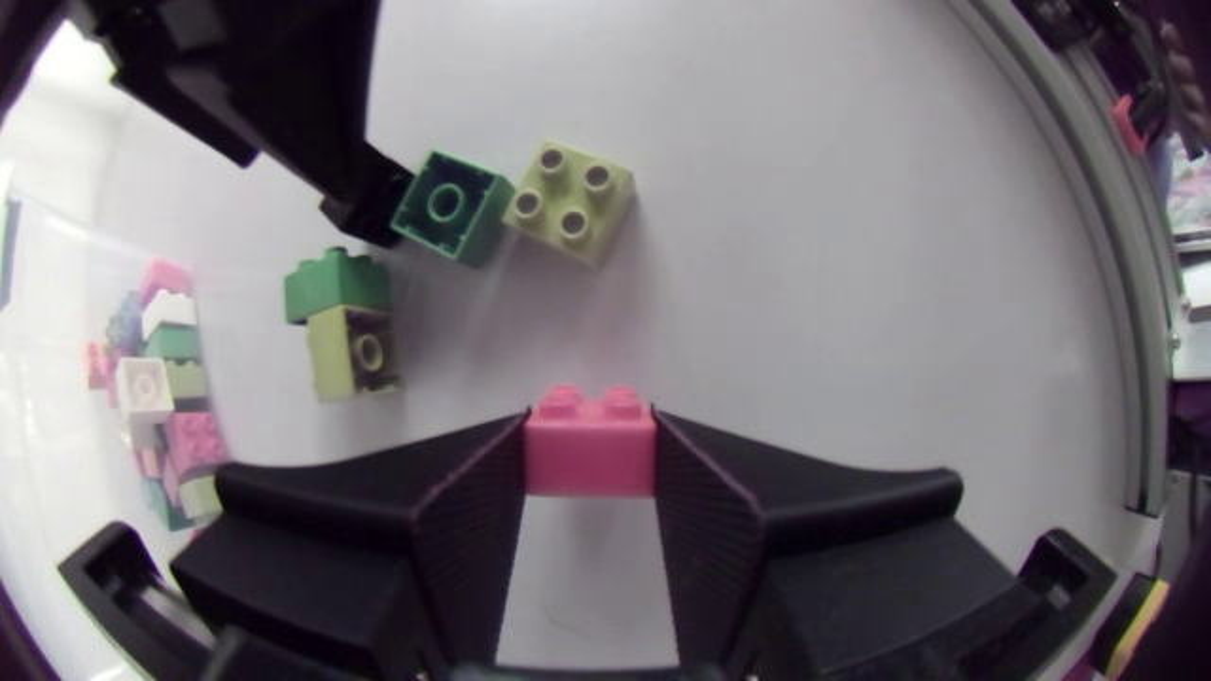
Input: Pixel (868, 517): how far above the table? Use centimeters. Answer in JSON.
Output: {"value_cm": 9.4}
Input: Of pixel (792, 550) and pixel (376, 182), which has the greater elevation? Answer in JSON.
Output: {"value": "pixel (792, 550)"}
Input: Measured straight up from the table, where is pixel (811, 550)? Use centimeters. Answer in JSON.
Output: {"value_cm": 9.3}
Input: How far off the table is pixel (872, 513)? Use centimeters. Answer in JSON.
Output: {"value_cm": 9.4}
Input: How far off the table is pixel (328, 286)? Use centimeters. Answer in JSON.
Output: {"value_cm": 3.1}
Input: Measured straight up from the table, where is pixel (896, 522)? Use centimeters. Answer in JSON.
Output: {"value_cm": 9.3}
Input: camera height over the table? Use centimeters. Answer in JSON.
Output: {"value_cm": 13.9}
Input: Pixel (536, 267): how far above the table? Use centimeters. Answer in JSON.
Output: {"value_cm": 0.0}
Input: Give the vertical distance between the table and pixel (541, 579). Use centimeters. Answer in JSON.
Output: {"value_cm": 0.0}
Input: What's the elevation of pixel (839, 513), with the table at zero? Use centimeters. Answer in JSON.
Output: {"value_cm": 9.4}
